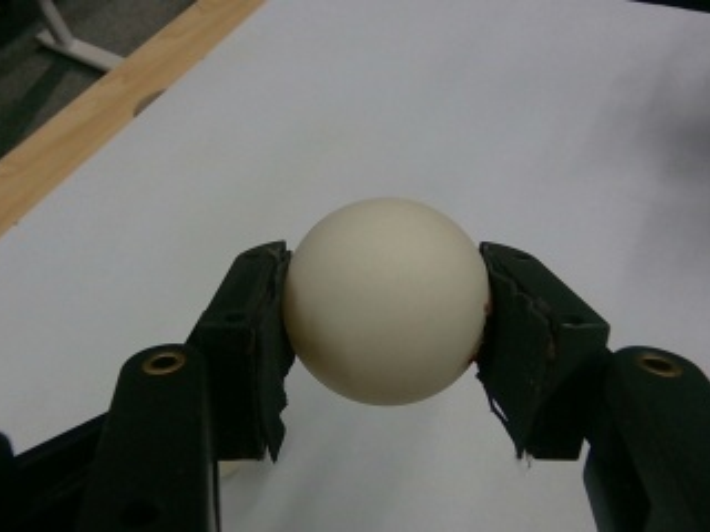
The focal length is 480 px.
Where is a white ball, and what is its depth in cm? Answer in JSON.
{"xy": [384, 307], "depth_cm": 8.1}
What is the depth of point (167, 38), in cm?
46.2
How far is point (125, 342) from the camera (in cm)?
26.1
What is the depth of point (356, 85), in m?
0.365
